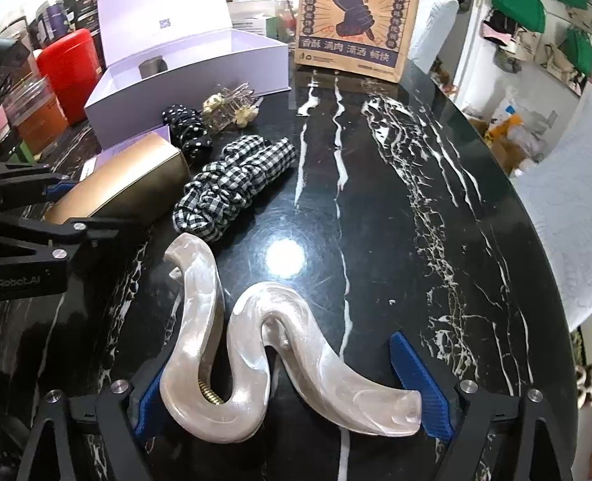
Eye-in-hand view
[INFO] farther item, the surface at [344, 226] vs the surface at [447, 371]: The surface at [344, 226].
[INFO] the surface at [421, 128] camera distance: 234 mm.
[INFO] dist the surface at [344, 226] to the surface at [421, 128]: 168 mm.
